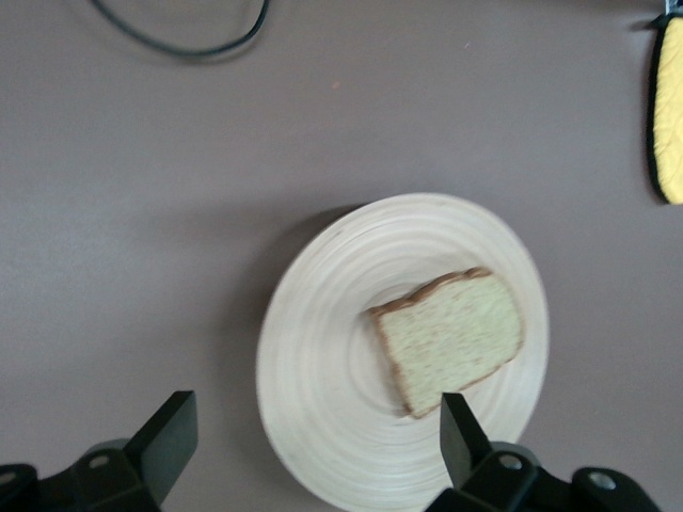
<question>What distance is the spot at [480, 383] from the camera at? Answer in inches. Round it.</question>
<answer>17</answer>
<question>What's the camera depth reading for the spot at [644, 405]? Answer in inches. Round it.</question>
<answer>22</answer>
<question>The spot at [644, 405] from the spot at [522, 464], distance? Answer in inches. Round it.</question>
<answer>24</answer>
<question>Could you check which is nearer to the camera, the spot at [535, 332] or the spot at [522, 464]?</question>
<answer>spot at [522, 464]</answer>
